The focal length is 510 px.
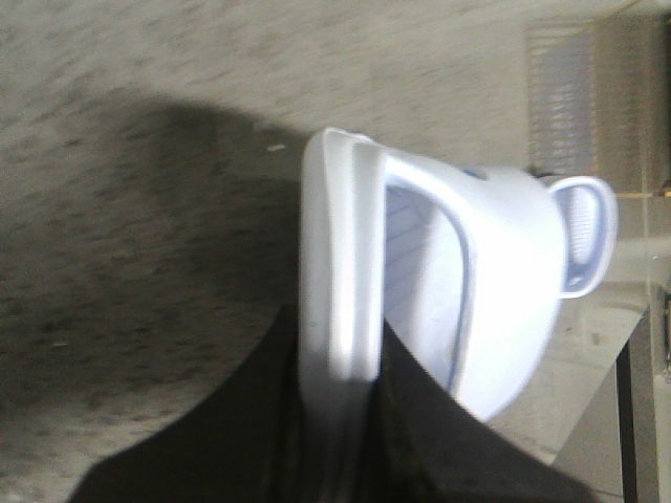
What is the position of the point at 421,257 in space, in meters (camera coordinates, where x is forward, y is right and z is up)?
(0.165, 0.028, -0.009)

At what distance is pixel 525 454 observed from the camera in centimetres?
6.3

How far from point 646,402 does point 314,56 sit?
1.11 meters

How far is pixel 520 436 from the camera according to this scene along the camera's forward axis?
1.309 ft

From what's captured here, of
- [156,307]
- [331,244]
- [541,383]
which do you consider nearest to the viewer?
[331,244]

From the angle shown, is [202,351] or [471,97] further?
[471,97]

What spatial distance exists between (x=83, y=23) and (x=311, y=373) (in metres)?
0.12

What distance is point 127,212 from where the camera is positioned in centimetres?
15.1

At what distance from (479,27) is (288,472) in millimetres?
352

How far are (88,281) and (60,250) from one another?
0.44 inches

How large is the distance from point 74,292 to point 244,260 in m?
0.06

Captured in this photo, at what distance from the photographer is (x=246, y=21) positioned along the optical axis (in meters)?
0.19

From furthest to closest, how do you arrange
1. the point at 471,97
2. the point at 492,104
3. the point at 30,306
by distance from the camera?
the point at 492,104
the point at 471,97
the point at 30,306

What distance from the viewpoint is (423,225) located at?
0.16 metres

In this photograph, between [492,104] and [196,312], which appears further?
[492,104]

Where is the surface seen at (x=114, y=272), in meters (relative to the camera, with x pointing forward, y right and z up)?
(0.147, -0.063, -0.013)

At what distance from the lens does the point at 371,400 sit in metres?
0.09

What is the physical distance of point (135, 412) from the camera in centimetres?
15.1

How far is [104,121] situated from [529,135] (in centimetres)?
37.7

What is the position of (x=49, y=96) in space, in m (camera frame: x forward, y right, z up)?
(0.135, -0.074, 0.034)

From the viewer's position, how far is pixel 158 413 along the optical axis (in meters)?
0.16

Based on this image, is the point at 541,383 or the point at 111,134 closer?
the point at 111,134

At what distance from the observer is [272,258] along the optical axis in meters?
0.20
